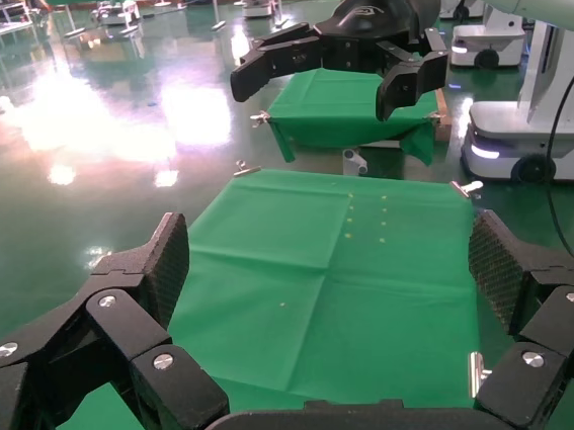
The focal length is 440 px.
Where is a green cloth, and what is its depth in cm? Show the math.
Location: (346, 106)
Opposite edges: (269, 115), (428, 118)
Size in the image = √((428 - 269)² + (118 - 115)²) = 159 px
Real size ≈ 52.2 cm
Distance from the camera = focal length × real size / size in the image = 440 × 52.2 / 159 = 144.5 cm
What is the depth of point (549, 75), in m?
1.80
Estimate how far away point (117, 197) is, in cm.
220.0
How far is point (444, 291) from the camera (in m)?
0.75
